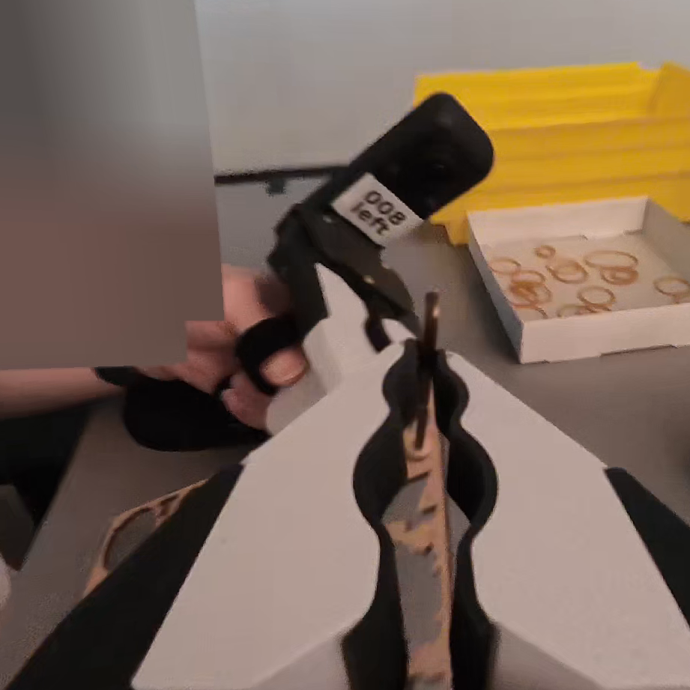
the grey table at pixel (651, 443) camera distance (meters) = 0.321
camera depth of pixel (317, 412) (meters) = 0.109
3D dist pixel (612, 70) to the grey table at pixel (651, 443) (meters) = 0.499
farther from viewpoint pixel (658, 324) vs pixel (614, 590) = pixel (658, 324)
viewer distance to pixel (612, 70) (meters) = 0.651
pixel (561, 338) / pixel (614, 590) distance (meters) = 0.340
